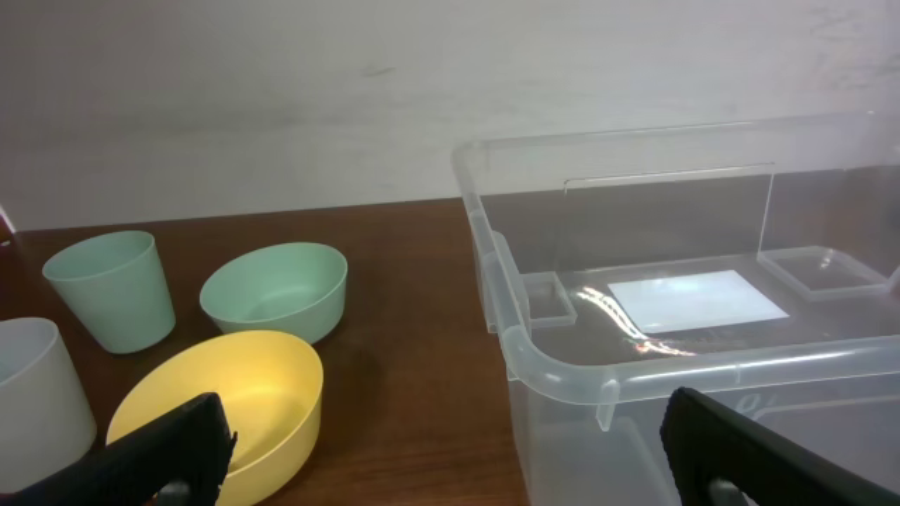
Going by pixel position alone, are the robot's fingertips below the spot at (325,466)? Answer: no
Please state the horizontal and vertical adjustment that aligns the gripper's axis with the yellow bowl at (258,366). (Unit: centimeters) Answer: left: 13.4 centimeters; down: 13.7 centimeters
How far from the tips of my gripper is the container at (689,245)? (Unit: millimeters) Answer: 413 millimeters
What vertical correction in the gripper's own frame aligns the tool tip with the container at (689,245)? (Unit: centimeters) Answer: down: 11.2 centimeters
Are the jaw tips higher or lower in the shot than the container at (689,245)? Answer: lower
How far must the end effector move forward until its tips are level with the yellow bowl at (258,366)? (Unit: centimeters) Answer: 17.9 centimeters
